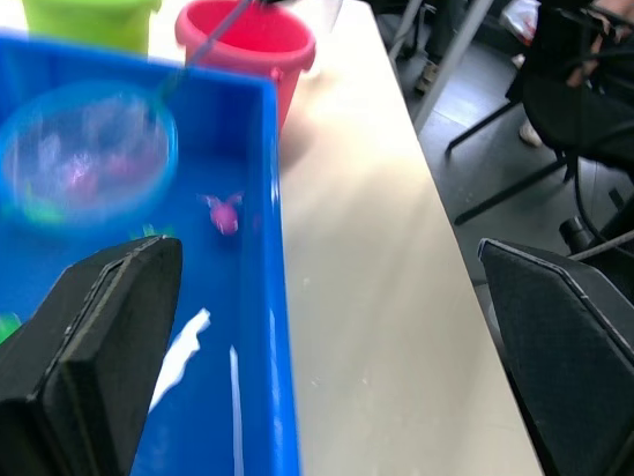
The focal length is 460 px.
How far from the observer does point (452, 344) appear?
307 mm

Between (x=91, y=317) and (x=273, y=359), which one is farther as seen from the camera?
(x=273, y=359)

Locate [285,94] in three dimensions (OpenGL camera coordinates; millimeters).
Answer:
(-23, 108, -337)

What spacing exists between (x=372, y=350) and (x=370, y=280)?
58mm

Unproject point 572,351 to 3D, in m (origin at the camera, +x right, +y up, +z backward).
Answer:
(0.039, -0.017, -0.068)

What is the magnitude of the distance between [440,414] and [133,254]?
0.244 metres

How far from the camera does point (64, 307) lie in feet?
0.204

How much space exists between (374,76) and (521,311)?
517mm

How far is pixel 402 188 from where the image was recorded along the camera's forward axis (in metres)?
0.411

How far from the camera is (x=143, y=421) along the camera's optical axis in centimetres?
7.3

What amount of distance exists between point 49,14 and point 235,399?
285 millimetres

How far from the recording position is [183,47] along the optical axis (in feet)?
1.014

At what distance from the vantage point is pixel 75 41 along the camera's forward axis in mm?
317

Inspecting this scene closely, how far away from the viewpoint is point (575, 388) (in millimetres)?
68

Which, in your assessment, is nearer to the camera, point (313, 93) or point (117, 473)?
point (117, 473)

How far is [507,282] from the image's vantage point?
8.9 centimetres

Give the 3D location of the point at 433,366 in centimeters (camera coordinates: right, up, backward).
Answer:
(7.5, -8.2, -29.0)

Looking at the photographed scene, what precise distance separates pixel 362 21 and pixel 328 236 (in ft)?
1.505

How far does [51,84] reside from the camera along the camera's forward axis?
0.275 m

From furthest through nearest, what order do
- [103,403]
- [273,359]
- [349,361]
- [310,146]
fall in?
1. [310,146]
2. [349,361]
3. [273,359]
4. [103,403]

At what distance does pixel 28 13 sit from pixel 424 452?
388 mm

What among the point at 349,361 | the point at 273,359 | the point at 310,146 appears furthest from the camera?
the point at 310,146

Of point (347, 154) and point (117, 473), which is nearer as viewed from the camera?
point (117, 473)
